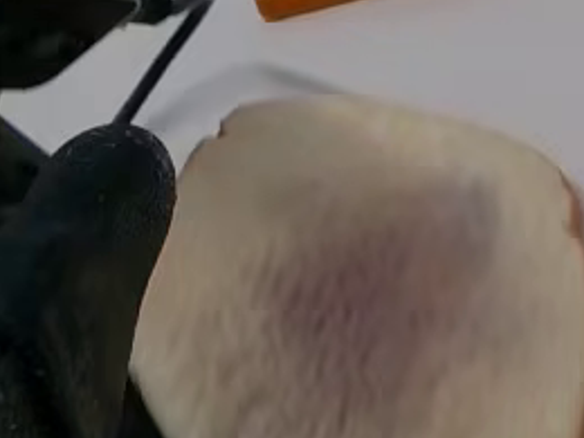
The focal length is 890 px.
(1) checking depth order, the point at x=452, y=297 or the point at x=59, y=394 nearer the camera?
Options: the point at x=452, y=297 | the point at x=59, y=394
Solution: the point at x=59, y=394
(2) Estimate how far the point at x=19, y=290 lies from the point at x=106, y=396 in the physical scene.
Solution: 1.8 centimeters.
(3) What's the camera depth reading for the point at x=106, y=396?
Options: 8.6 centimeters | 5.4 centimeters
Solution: 8.6 centimeters
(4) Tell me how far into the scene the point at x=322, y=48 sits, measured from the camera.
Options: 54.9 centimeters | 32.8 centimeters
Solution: 32.8 centimeters
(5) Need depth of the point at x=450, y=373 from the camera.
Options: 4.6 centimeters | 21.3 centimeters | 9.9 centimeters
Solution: 21.3 centimeters
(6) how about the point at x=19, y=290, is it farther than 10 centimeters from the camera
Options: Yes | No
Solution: No
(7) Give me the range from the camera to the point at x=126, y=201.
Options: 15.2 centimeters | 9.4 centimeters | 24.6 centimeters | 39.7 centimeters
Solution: 9.4 centimeters
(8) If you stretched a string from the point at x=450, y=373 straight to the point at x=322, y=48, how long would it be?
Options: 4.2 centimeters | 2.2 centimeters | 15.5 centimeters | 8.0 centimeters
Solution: 15.5 centimeters
